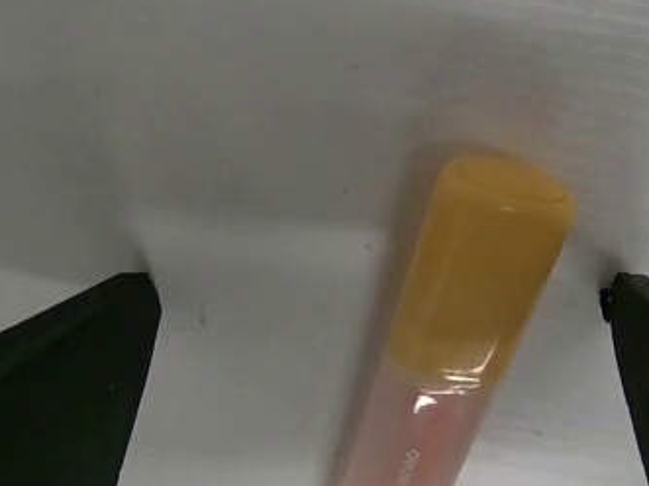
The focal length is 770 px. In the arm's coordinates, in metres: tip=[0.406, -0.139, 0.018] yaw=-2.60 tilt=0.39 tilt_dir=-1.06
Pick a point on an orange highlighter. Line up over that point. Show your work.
Orange highlighter: pixel (499, 218)
Where the gripper would land: (381, 288)
Offset right in the picture ≈ 0.019 m
Offset up in the picture ≈ 0.026 m
Picture right, in the arm's axes = (cos(yaw), sin(yaw)) = (cos(-2.60), sin(-2.60)) = (-0.857, -0.516)
Picture up, in the arm's axes = (-sin(yaw), cos(yaw)) = (0.516, -0.857)
Move = offset right × picture right + offset up × picture up = 0.019 × (-0.857, -0.516) + 0.026 × (0.516, -0.857) = (-0.003, -0.032) m
Target = tip + move = (0.406, -0.139) + (-0.003, -0.032) = (0.403, -0.171) m
Distance to move = √((-0.003)² + (-0.032)²) = 0.032 m
Lined up already (within 0.02 m)? 0.032 ≥ 0.02, so no
